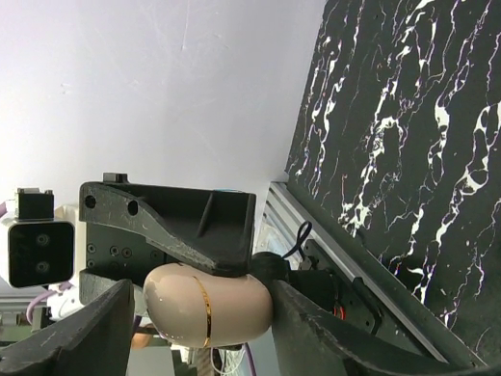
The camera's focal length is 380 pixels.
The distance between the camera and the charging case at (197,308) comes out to 0.12 m.
